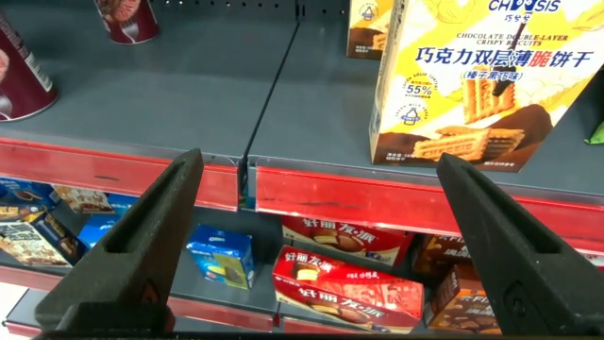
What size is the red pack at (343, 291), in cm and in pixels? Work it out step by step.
Physical size ≈ 24.2 cm
Endpoints: (274, 272), (421, 314)
Apparent size = sqrt((421 - 274)^2 + (314 - 272)^2) = 153 px
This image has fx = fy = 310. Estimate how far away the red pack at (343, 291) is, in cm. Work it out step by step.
Depth = focal length * physical size / apparent size = 310 * 24.2 / 153 = 49.0 cm
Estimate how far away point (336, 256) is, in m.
0.655
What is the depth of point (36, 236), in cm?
55.0
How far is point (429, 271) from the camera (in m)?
0.596
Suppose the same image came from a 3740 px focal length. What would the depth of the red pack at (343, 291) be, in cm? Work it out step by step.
Depth = focal length * physical size / apparent size = 3740 * 24.2 / 153 = 591.6 cm
